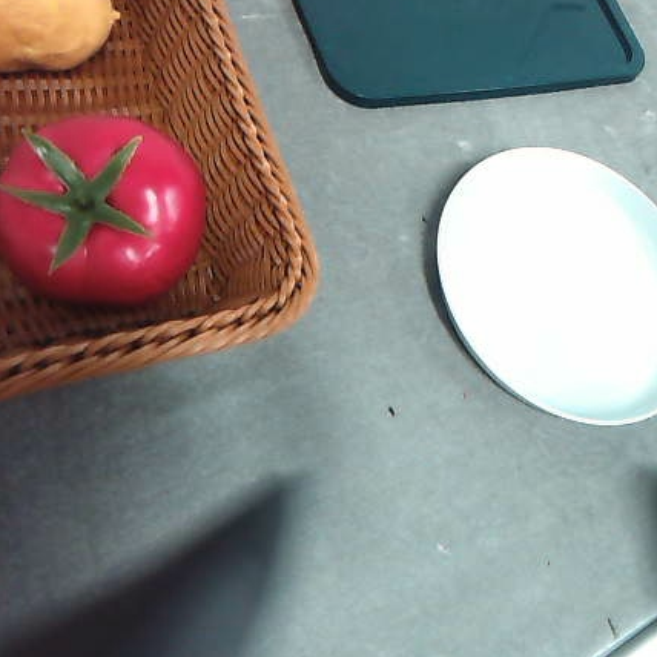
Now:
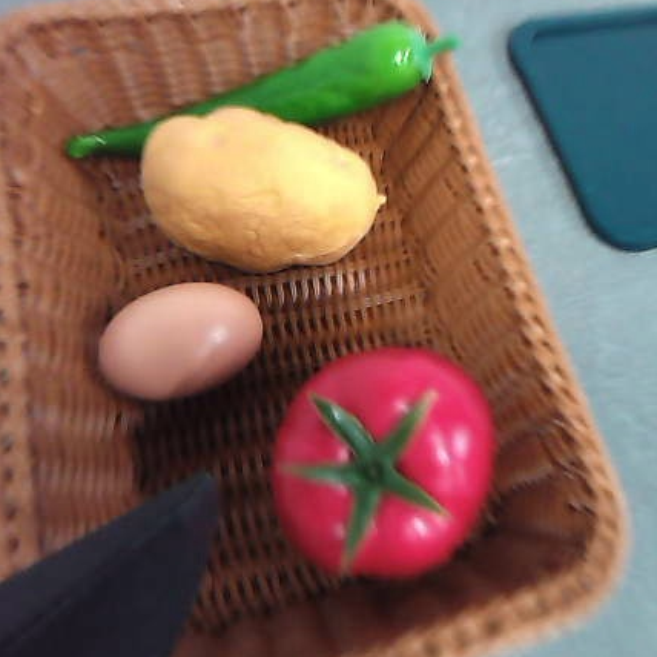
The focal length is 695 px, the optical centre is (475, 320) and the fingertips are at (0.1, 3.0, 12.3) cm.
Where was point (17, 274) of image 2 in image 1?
out of view
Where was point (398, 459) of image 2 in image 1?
[108, 194]
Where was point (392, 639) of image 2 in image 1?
[97, 340]
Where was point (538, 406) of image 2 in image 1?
[253, 190]
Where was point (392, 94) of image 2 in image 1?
out of view
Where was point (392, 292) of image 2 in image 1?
[129, 108]
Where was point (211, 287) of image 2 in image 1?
out of view
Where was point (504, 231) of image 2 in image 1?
[229, 46]
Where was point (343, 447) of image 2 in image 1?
[56, 180]
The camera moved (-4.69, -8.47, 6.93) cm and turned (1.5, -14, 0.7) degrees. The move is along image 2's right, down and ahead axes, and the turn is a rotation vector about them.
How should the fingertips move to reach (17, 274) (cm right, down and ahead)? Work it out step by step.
Match in image 1: out of view, so can't triangulate
Depth by eye ~ 24.9 cm
Right of the camera = (x - centre x) * depth / focal length = (17 - 475) * 24.9 / 695 = -16.4 cm
Down from the camera = (y - centre y) * depth / focal length = (274 - 320) * 24.9 / 695 = -1.6 cm
From the fingertips = (right, down, depth) - fingertips = (-16.4, -1.6, 24.9) - (0.1, 3.0, 12.3) = (-16.5, -4.6, 12.6) cm
Is that point where the fingertips would close? no
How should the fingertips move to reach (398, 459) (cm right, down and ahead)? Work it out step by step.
Match in image 1: (108, 194)
Lens distortion: small
Corrected for the turn = (108, 194) rotated by (-1.5, 14, -0.7) degrees = (304, 226)
Shift in y = 226 - 459 = -233 px
Pixels from centre = 226 - 320 = -94 px
Depth = (focal length * move down - pixels from centre * move ahead) / shift = (695 * (-8.47) - (-94) * 6.93) / (-233) = (-5886.65 - (-651.42)) / (-233) = -5235.23 / (-233) = 22.5 cm
Right of the camera = (x - centre x) * depth / focal length = (398 - 475) * 22.5 / 695 = -2.5 cm
Down from the camera = (y - centre y) * depth / focal length = (459 - 320) * 22.5 / 695 = 4.5 cm
From the fingertips = (right, down, depth) - fingertips = (-2.5, 4.5, 22.5) - (0.1, 3.0, 12.3) = (-2.6, 1.5, 10.2) cm
Is that point where the fingertips would close? no
